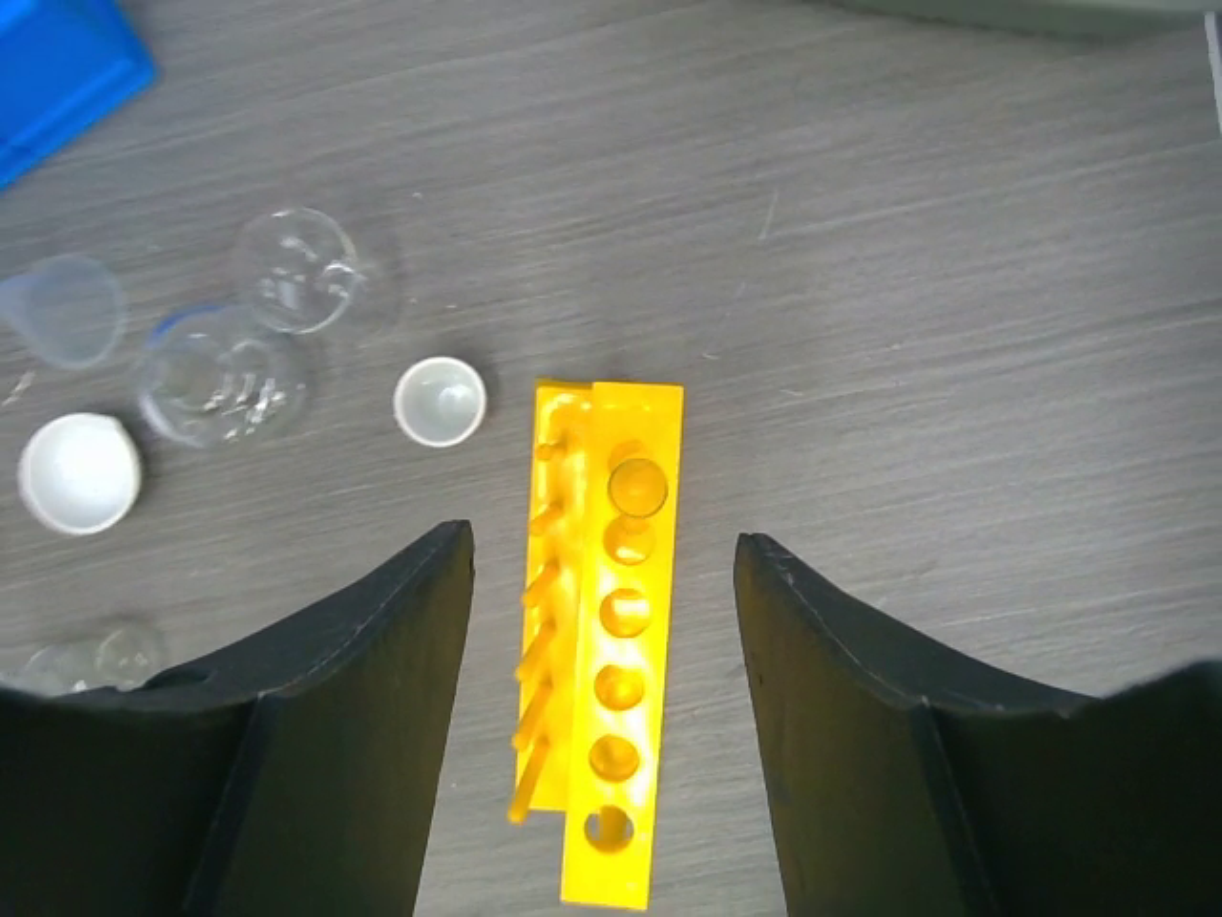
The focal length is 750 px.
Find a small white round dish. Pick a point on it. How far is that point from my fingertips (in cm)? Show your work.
Where the fingertips would meet: pixel (599, 548), depth: about 14.9 cm
Small white round dish: pixel (79, 472), depth: about 41.1 cm
Ahead = object depth - fingertip depth = 41.1 - 14.9 = 26.2 cm
Right of the fingertips: about -29.4 cm
Down from the fingertips: about -1.0 cm
Straight-line distance = sqrt(ahead^2 + right^2 + down^2) = sqrt(26.2^2 + (-29.4)^2 + (-1.0)^2) = 39.4 cm
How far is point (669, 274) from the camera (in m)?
0.403
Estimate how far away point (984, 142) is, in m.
0.392
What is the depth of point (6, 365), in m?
0.424
